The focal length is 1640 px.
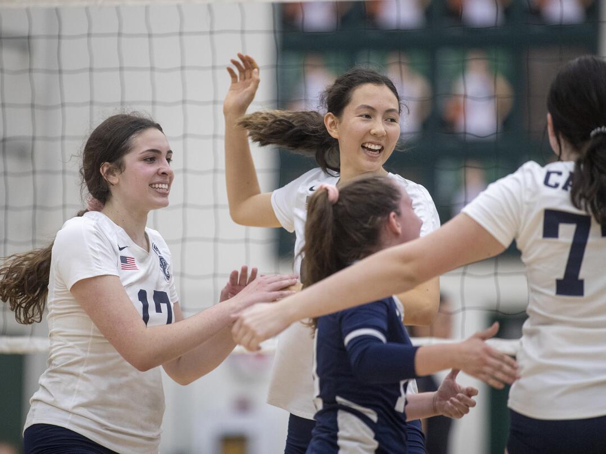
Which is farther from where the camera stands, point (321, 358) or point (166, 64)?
point (166, 64)

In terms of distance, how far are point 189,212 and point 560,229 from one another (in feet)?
38.6

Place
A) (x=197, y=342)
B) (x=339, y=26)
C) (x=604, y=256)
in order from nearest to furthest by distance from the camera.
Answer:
(x=604, y=256), (x=197, y=342), (x=339, y=26)

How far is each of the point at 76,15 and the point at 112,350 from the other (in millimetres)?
10875

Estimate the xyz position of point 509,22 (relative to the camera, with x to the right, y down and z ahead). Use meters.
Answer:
(1.72, -1.70, 13.64)

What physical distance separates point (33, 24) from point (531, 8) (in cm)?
495

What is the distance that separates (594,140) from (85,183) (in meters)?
2.55

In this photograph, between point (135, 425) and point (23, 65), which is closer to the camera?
point (135, 425)

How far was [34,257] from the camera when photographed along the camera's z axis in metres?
5.59

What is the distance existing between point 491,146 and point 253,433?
303cm

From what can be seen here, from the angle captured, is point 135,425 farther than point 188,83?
No

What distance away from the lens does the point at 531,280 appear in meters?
3.73

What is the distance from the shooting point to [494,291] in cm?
1450

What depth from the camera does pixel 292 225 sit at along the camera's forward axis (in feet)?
19.3

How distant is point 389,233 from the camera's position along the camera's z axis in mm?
4151

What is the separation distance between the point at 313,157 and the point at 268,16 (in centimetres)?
928

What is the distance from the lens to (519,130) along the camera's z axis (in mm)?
13297

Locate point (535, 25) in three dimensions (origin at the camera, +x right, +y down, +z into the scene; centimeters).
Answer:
(191, -165, 1344)

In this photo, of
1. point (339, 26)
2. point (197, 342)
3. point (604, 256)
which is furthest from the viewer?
point (339, 26)

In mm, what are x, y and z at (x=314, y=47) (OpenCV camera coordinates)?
(99, -1513, 13773)

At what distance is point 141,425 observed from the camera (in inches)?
203

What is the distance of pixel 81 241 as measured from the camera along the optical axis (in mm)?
5019

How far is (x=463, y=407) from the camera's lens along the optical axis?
14.9 ft
